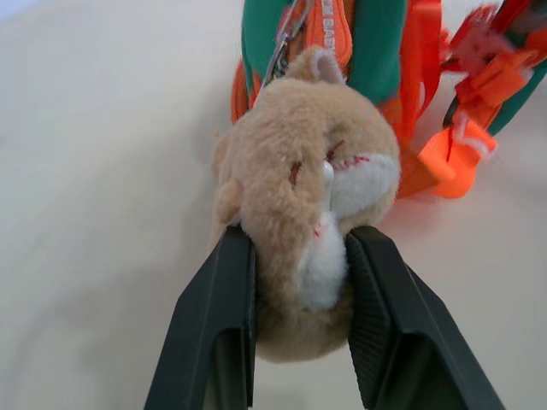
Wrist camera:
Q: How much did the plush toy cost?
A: The photo can't tell us what the plush toy cost.
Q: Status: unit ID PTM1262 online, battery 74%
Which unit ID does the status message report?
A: PTM1262
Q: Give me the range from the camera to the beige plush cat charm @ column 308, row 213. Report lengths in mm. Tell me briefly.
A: Roughly 73 mm from the viewpoint.
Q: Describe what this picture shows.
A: A black two-fingered gripper is around a small tan and white plush animal on a pale surface, with green and orange items behind it.
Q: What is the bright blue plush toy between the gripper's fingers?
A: The plush between the fingers isn't blue; it's tan with white patches, and it looks like a small animal.
